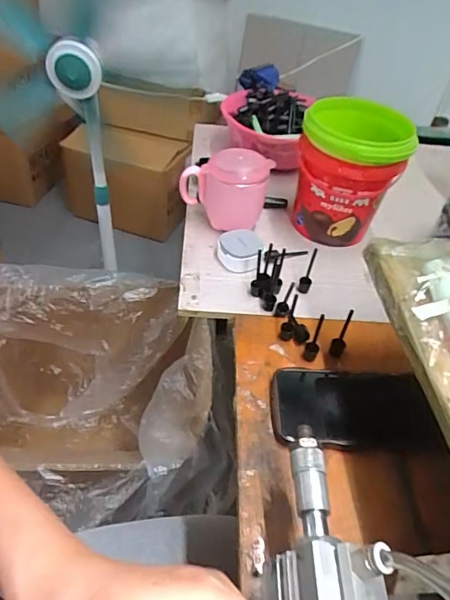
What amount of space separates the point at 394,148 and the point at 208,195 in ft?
0.74

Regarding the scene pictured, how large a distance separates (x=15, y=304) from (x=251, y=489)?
645mm

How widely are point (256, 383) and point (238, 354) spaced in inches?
1.62

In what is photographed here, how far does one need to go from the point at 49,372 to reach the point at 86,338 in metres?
0.25

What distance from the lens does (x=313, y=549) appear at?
24.5cm

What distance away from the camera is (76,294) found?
0.84 metres

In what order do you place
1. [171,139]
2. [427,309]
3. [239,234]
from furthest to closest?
1. [171,139]
2. [239,234]
3. [427,309]

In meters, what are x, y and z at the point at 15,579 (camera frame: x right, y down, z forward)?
(-0.091, 0.122, 0.193)

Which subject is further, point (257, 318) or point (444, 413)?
point (257, 318)

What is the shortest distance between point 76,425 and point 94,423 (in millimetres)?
43

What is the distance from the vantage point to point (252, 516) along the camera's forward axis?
13.55 inches

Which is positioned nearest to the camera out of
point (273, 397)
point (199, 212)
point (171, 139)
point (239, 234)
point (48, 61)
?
point (273, 397)

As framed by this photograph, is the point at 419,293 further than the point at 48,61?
No

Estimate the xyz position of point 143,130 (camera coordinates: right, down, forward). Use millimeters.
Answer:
(-297, -616, 1611)

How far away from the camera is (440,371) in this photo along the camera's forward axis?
11.47 inches

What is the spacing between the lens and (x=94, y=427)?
1048 mm

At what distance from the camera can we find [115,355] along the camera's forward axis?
92.0 cm

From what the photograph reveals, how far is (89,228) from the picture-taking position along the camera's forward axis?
1.80m

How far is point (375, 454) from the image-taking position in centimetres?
38.3

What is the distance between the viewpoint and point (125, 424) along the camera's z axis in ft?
3.51

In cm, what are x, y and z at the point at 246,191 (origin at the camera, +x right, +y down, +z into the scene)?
(2.6, -13.5, 55.0)

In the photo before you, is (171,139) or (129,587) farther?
(171,139)

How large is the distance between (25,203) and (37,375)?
103.6cm
